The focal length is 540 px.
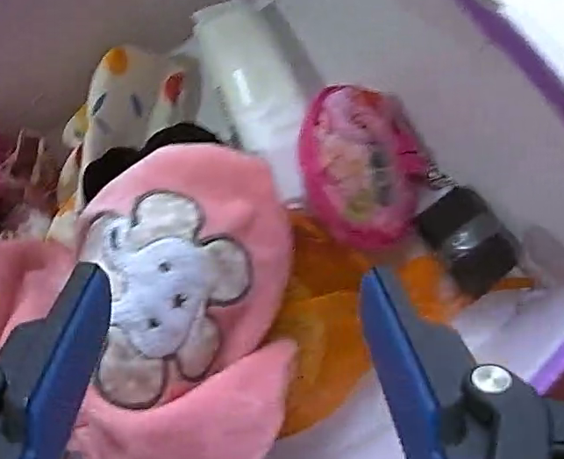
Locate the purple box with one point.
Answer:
(563, 77)

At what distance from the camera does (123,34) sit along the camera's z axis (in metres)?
0.27

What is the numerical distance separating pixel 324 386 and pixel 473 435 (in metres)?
0.16

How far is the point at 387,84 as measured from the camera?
0.25 meters

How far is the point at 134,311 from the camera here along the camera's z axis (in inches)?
6.72

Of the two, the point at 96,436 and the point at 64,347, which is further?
the point at 96,436

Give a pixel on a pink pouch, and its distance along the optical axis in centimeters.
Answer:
(357,174), 21.7 centimeters

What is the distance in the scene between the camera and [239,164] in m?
0.20

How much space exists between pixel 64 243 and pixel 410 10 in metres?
0.19

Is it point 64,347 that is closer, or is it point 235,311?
point 64,347

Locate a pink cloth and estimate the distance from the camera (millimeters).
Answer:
[195, 288], 181 millimeters

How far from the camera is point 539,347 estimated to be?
161mm

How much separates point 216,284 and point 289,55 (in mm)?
148

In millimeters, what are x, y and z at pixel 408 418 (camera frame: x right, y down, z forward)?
(22, 33, 89)

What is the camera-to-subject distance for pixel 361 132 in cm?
22.8

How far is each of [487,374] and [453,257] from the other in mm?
160

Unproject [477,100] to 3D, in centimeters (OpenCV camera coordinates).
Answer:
(7.7, -4.8, 19.8)

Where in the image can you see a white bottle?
(256, 77)

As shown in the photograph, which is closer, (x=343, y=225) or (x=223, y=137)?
(x=343, y=225)

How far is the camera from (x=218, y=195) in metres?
0.20

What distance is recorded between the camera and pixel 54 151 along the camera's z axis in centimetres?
28.2
